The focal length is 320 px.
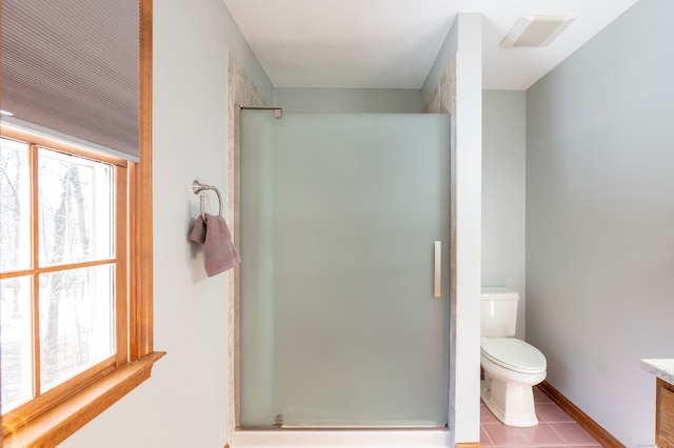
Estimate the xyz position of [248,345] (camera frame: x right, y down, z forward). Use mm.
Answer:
(-527, 720, 1922)

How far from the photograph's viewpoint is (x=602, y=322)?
1.96 meters

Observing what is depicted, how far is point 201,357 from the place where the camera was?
1457 mm

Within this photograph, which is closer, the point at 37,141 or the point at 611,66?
the point at 37,141

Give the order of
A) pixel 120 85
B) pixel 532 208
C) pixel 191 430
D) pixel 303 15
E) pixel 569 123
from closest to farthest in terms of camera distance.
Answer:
pixel 120 85, pixel 191 430, pixel 303 15, pixel 569 123, pixel 532 208

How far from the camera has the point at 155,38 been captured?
1.08m

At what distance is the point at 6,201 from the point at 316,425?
185 centimetres

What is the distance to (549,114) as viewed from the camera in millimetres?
2482

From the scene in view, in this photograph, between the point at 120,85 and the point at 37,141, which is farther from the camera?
the point at 120,85

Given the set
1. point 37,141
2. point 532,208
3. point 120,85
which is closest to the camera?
point 37,141

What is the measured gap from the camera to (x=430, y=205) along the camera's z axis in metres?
1.89

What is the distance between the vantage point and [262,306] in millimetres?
1920

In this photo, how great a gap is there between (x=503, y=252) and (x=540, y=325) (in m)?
0.63

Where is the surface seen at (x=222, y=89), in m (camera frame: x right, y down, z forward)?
(-0.60, -0.70, 1.69)

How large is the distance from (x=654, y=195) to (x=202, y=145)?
2223 mm

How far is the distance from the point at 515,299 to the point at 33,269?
8.99 ft

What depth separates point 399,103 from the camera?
2.90 meters

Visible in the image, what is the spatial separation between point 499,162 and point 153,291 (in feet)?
9.03

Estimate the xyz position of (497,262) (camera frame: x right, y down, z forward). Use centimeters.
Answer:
(137, 33, 278)

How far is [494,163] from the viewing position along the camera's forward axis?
2.80 meters

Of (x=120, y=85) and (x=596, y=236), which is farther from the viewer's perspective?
(x=596, y=236)

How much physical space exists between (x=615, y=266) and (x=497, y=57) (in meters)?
1.54

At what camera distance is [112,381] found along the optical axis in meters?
0.87
